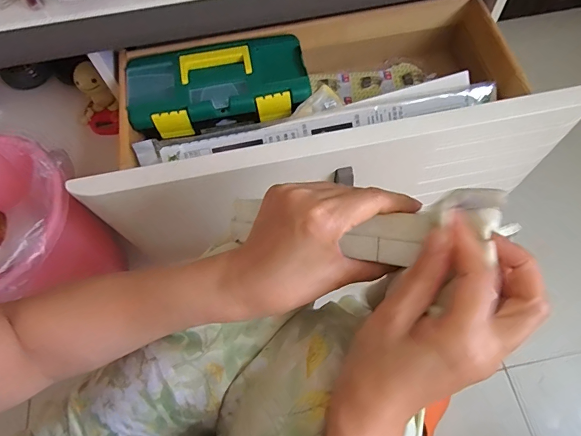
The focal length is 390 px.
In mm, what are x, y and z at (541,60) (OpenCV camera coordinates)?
(696, -437, 1078)

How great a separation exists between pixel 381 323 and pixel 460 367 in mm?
46

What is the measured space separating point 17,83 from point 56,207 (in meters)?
0.41

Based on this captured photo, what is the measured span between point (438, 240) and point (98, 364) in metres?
0.28

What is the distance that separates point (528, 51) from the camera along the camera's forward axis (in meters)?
1.09

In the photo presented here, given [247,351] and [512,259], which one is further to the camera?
[247,351]

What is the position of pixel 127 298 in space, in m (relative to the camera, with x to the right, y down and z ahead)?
(-0.118, 0.058, 0.289)

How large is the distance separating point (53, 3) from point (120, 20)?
0.239ft

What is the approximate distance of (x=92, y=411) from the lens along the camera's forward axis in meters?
0.36

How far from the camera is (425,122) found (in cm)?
43.5

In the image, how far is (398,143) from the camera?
0.44 metres

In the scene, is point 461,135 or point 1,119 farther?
point 1,119

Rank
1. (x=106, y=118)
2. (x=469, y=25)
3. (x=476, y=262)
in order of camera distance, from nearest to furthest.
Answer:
(x=476, y=262) < (x=469, y=25) < (x=106, y=118)

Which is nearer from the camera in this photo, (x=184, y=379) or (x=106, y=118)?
(x=184, y=379)

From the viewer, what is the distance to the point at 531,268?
0.21 metres

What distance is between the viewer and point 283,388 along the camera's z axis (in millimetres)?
278

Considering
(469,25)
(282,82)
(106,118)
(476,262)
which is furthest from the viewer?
(106,118)

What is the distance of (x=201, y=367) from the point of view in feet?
1.02

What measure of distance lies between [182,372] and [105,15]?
1.297 ft

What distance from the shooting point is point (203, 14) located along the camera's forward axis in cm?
47.6

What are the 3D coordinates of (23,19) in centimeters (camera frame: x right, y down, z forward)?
(-29.5, -21.9, 44.2)

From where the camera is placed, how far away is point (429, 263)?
0.743 feet

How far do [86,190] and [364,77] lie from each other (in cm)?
45.9
